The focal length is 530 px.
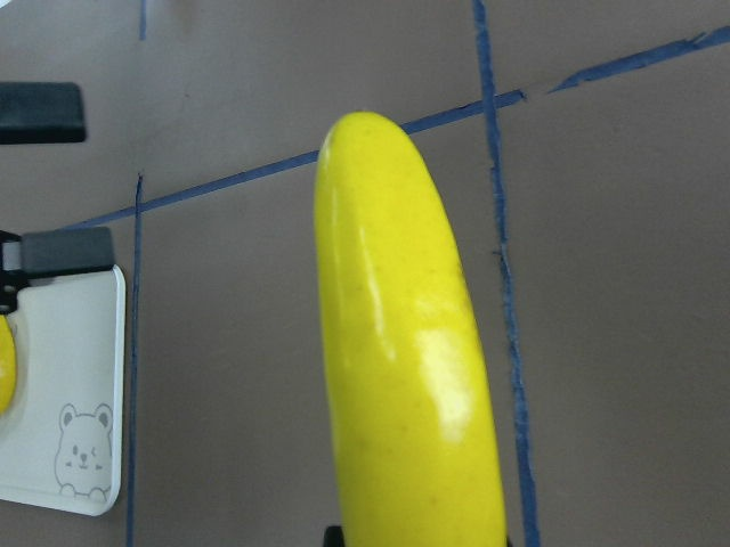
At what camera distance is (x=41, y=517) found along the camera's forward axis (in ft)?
1.99

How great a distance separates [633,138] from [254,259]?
32.1cm

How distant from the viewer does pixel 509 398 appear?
0.35 metres

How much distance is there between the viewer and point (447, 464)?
0.11 m

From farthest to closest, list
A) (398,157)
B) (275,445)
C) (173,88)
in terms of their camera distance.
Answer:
(173,88) → (275,445) → (398,157)

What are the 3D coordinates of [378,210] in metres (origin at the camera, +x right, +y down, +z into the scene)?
(0.003, -0.015, 0.132)

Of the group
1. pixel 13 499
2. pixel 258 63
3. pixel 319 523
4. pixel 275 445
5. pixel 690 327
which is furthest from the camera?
pixel 13 499

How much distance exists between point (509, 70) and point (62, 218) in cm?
56.8

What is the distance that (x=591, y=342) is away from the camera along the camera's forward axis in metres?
0.33

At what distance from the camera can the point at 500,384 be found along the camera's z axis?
1.174 ft

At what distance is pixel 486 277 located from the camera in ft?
1.22

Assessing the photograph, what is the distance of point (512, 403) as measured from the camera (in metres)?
0.35

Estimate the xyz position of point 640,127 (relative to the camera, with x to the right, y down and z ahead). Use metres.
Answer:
(0.173, -0.091, 0.332)

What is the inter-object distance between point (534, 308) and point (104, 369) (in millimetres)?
465

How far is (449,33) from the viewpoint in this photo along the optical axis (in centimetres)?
41.0

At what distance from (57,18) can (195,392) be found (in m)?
0.59

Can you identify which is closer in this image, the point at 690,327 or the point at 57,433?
the point at 690,327

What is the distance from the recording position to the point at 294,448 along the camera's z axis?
438 mm

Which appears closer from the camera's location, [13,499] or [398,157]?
[398,157]

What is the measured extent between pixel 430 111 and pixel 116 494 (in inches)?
19.15

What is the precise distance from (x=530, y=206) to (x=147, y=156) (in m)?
0.43

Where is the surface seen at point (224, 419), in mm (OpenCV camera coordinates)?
(-130, 136, 482)

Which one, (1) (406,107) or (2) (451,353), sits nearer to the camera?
(2) (451,353)
